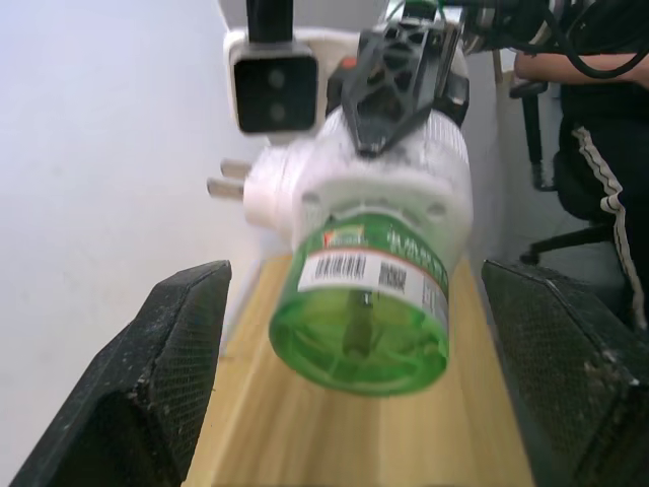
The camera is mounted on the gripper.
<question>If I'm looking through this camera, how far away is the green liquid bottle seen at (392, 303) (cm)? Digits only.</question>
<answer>8.3</answer>
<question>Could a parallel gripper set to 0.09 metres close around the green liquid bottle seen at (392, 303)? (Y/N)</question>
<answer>Y.</answer>
